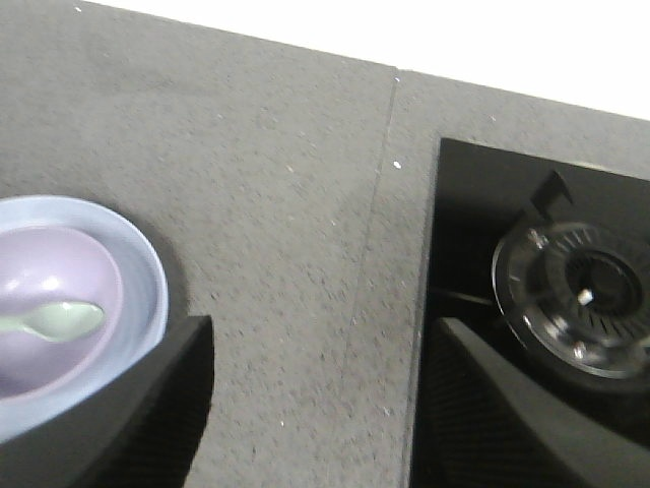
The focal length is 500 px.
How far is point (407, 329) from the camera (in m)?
0.438
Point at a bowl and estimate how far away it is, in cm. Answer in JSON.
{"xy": [138, 330], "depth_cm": 39.5}
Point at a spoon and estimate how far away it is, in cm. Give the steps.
Pixel: (59, 320)
Edge pixels: (49, 303), (54, 341)
Size in the image = sqrt((54 - 49)**2 + (341 - 303)**2) = 38 px
Real size ~ 3.1 cm
Depth = focal length * real size / size in the image = 500 * 3.1 / 38 = 40.8 cm
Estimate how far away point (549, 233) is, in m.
0.487
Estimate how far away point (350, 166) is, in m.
0.535
